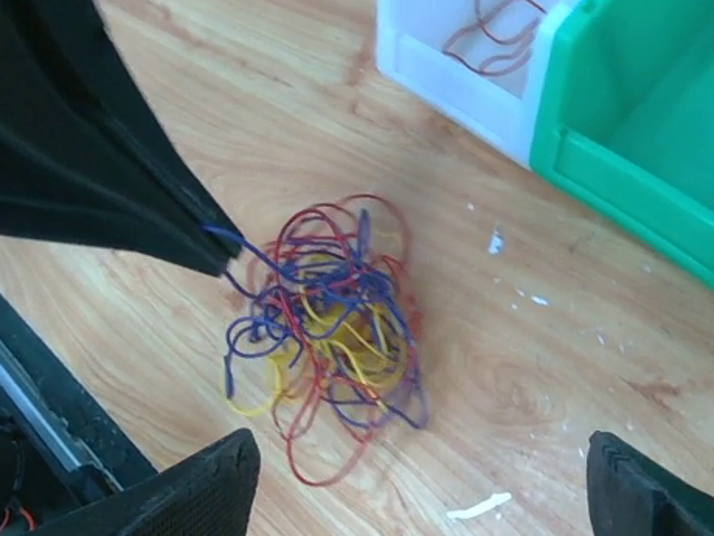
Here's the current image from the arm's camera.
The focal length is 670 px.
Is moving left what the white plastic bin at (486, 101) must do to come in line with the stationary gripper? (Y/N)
Y
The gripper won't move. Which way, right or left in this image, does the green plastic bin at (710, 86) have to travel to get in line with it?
left
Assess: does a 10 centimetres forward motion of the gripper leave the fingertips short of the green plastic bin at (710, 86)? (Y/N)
Y
